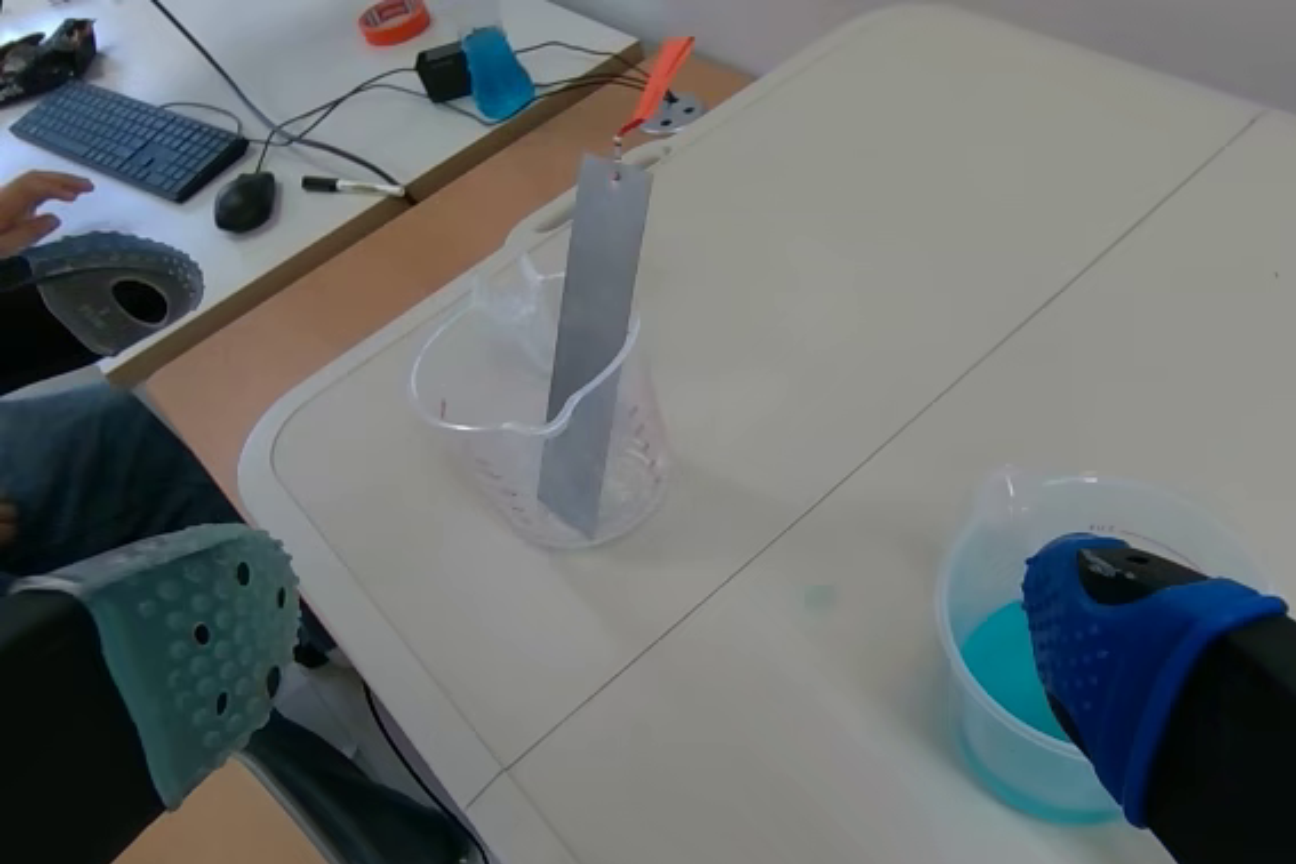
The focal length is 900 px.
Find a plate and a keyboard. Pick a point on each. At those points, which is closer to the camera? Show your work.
Plate: pixel (590, 344), depth: about 36.5 cm
Keyboard: pixel (115, 138), depth: about 111.9 cm
Compare the depths: 36.5 < 111.9
Answer: plate
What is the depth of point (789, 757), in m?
0.333
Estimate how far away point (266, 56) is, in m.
1.204
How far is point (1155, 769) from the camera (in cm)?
9.5
